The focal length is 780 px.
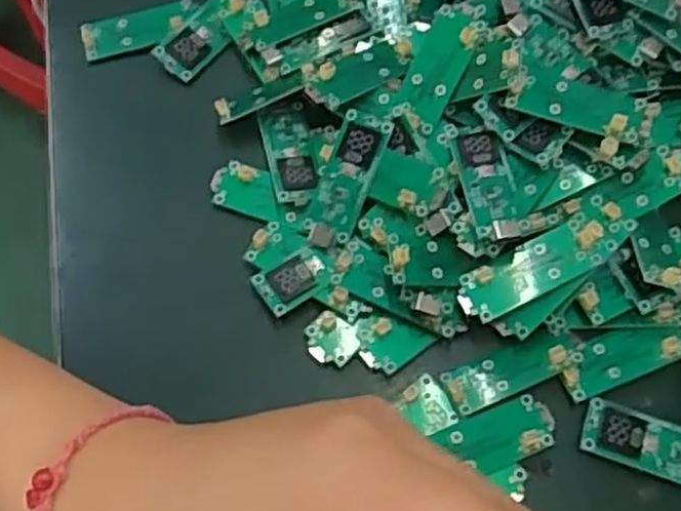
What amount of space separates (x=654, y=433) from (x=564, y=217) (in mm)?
79

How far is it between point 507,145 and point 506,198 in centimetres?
2.3

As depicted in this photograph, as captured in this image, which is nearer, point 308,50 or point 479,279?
point 479,279

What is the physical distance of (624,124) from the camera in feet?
0.873

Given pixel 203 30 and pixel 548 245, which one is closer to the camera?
pixel 548 245

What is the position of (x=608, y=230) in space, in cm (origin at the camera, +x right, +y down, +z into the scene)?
(9.5, -0.9, 27.2)

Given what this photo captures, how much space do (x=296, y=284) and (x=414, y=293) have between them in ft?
0.142

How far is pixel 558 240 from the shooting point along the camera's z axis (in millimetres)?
272

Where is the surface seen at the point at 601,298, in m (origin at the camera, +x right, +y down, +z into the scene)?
(0.092, 0.015, 0.273)

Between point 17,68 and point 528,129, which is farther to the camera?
point 17,68

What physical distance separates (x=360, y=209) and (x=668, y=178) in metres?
0.110

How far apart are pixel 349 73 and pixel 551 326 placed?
12.2 centimetres

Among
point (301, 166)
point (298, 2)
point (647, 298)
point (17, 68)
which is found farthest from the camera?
point (17, 68)

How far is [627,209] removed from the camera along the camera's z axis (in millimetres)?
274

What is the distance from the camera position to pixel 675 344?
0.269m

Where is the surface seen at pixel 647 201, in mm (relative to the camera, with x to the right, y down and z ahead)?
(109, -19, 272)

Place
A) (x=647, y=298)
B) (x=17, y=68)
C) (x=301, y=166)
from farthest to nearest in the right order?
(x=17, y=68) → (x=301, y=166) → (x=647, y=298)

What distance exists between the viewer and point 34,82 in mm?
1053

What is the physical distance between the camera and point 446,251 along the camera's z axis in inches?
10.74

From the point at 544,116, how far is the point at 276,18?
0.397 ft

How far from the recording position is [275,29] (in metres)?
0.321

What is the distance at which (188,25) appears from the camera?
32.5 cm

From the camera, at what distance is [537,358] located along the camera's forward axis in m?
0.269
